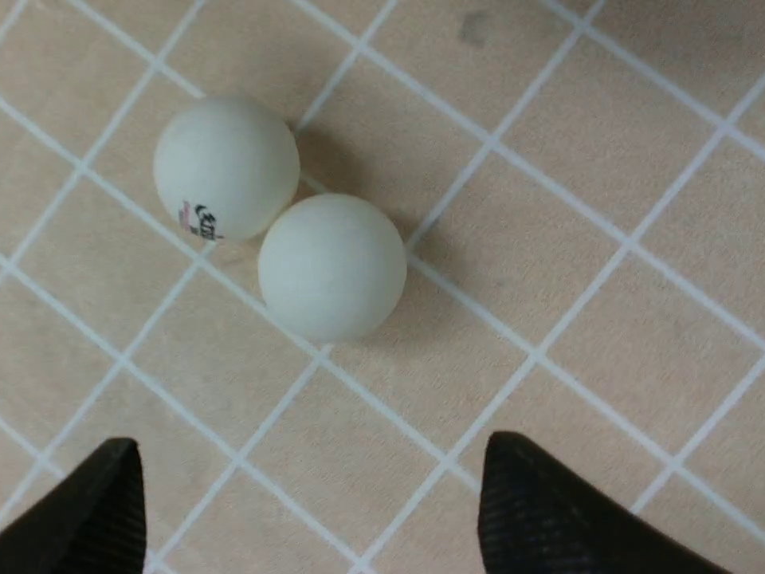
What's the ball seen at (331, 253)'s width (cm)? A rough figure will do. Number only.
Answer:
4
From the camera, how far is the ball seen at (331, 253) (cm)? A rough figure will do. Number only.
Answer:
18
